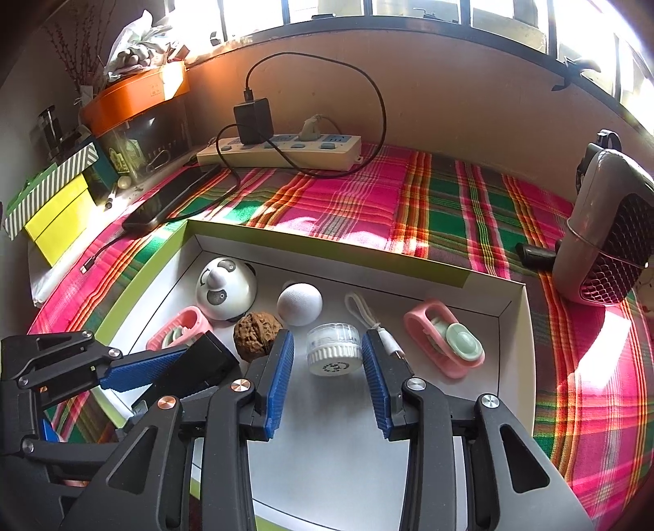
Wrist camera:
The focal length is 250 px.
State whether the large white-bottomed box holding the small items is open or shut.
Open

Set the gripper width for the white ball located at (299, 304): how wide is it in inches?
1.0

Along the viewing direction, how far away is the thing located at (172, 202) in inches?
10.1

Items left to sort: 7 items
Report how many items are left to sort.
There are 7 items left to sort.

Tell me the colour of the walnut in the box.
The walnut is brown.

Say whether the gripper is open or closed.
Open

